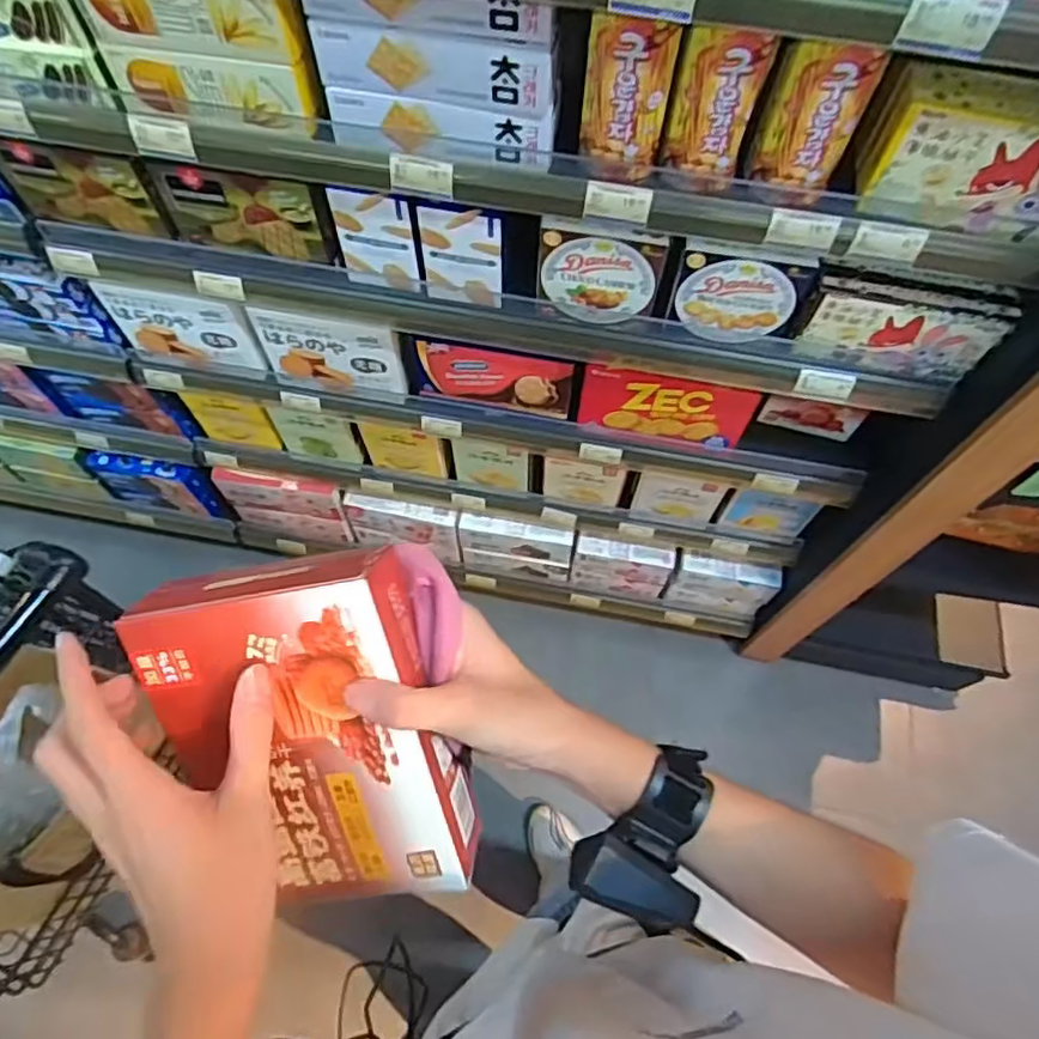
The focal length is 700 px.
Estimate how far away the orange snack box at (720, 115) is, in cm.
63.9
